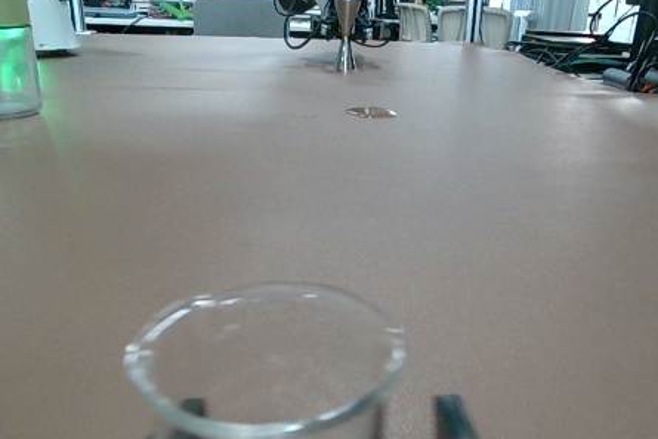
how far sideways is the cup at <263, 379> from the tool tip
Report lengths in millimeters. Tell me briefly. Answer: Close to 21 mm left.
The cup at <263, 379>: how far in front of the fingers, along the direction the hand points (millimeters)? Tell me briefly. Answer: Something like 31 mm.
